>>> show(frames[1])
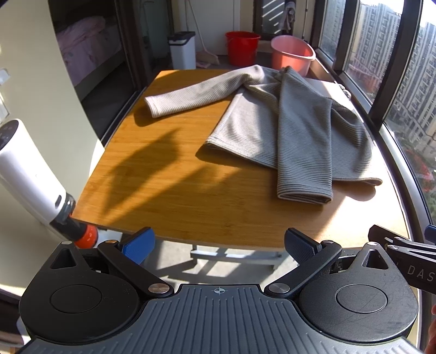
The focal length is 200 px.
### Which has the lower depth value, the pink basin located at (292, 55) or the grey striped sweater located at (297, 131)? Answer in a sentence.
Pretty sure it's the grey striped sweater.

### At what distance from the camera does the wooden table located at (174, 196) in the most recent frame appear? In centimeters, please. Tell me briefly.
Looks like 33 cm.

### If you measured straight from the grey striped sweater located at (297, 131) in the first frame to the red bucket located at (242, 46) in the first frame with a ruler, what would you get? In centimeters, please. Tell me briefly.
Around 158 cm.

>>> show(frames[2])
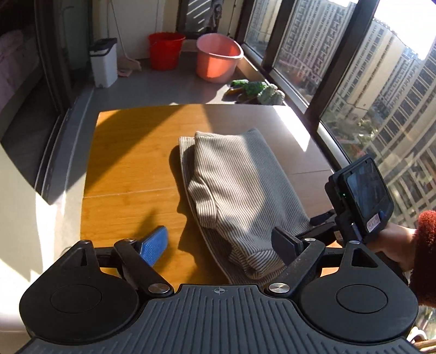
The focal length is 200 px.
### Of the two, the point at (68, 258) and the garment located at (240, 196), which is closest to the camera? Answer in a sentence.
I'd say the point at (68, 258).

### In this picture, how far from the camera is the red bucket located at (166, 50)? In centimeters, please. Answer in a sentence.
It's roughly 139 cm from the lens.

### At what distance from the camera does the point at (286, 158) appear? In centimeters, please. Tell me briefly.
Roughly 46 cm from the viewpoint.

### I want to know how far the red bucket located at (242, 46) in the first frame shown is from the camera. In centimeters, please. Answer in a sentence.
That's 153 cm.

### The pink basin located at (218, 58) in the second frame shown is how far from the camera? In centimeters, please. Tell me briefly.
Roughly 136 cm.

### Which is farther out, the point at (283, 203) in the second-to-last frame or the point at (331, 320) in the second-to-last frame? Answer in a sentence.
I'd go with the point at (283, 203) in the second-to-last frame.

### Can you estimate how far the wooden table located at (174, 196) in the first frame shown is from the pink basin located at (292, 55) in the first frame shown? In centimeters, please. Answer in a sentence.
I get 154 cm.

